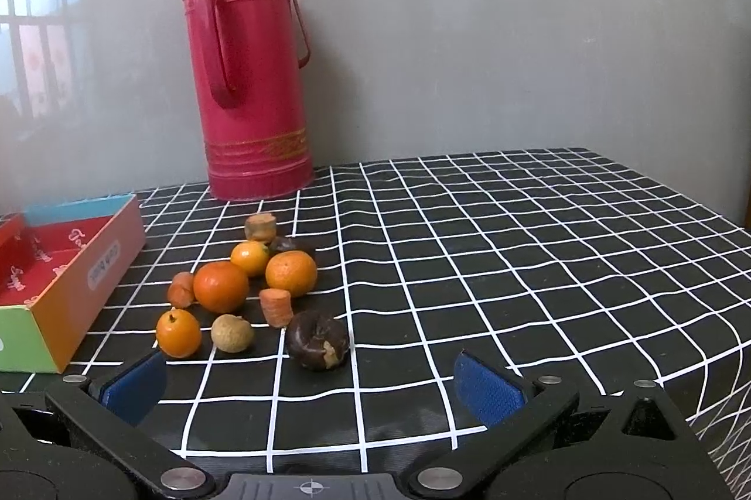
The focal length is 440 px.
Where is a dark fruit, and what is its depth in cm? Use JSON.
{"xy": [317, 341], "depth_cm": 24.9}
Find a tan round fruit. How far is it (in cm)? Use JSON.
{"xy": [232, 333], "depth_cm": 26.8}
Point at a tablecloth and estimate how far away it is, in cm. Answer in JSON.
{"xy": [547, 253], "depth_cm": 34.6}
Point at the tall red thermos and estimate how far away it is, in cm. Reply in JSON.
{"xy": [254, 77], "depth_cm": 50.1}
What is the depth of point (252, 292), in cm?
34.9
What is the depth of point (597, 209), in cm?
41.7
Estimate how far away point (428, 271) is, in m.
0.35
